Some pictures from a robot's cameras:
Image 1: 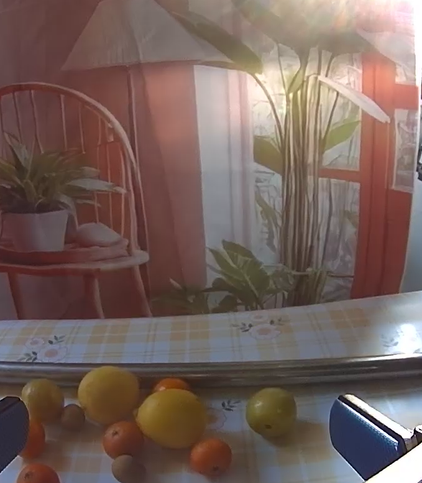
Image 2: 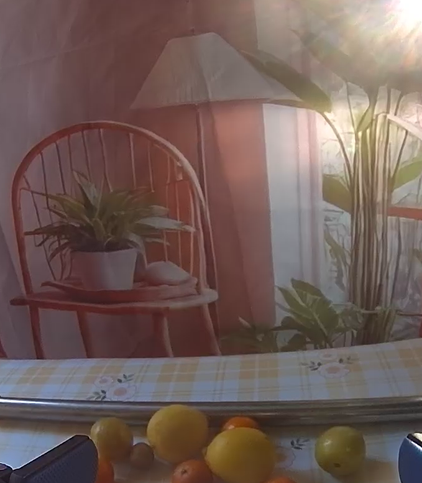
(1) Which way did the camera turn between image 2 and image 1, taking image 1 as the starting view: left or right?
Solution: left
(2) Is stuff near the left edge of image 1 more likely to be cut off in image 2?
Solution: no
